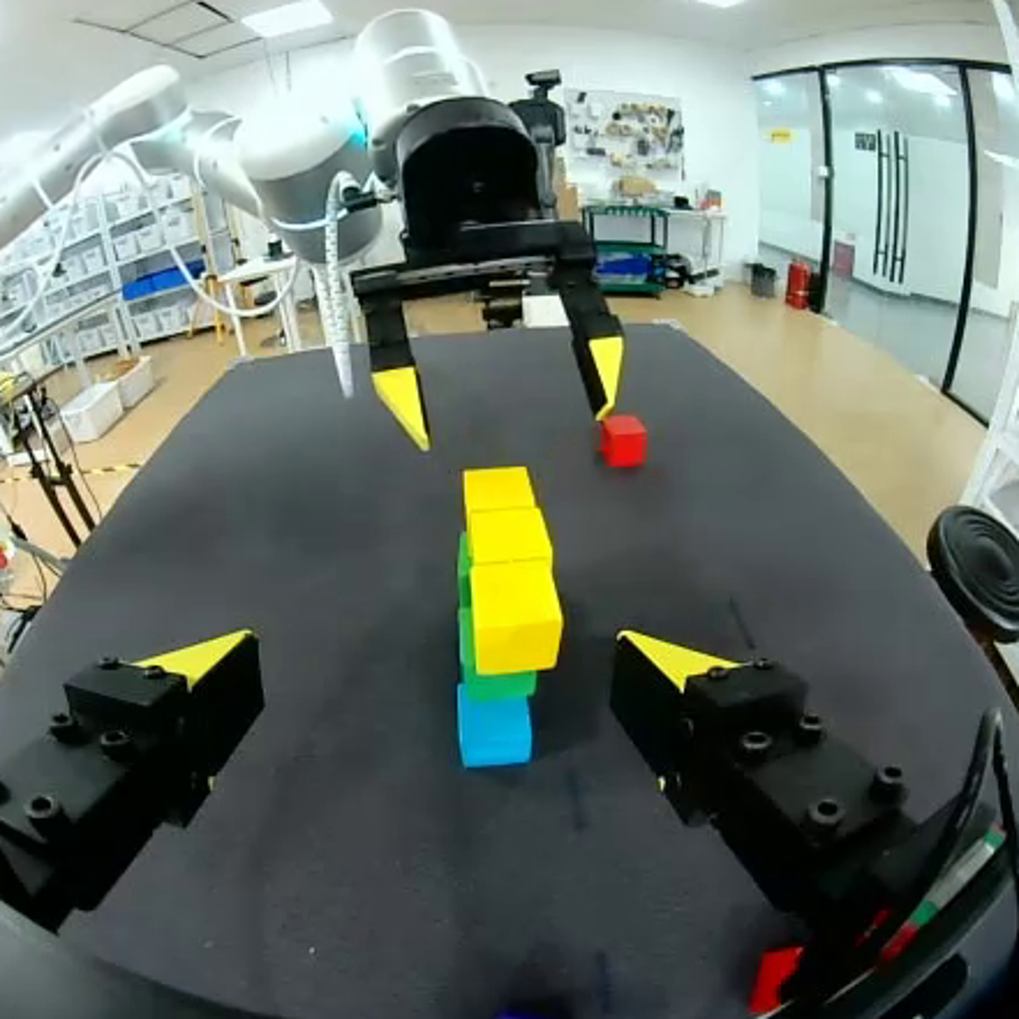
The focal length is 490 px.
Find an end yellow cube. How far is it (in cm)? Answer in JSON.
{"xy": [502, 486], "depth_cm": 22.1}
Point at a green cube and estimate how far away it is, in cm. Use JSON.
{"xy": [481, 687], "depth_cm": 18.6}
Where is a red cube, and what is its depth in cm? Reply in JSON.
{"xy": [620, 433], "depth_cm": 36.8}
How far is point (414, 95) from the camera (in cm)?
24.2
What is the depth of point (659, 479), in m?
0.360
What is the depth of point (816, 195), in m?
2.900
